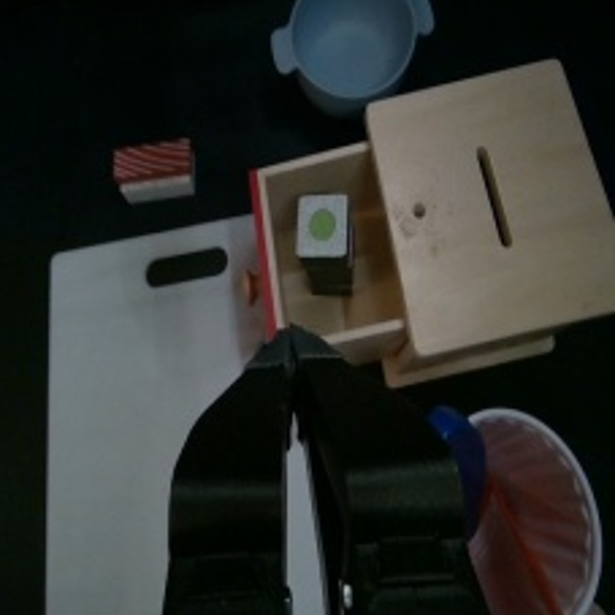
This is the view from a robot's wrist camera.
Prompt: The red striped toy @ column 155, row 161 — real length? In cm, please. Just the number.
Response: 8.1

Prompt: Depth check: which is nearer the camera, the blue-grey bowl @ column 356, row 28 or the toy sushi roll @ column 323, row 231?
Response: toy sushi roll

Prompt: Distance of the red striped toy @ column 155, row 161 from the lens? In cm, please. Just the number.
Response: 43.6

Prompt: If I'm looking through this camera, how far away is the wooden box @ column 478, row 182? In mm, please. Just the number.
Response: 316

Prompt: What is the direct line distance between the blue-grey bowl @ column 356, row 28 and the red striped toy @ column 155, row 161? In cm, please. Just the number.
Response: 25.5

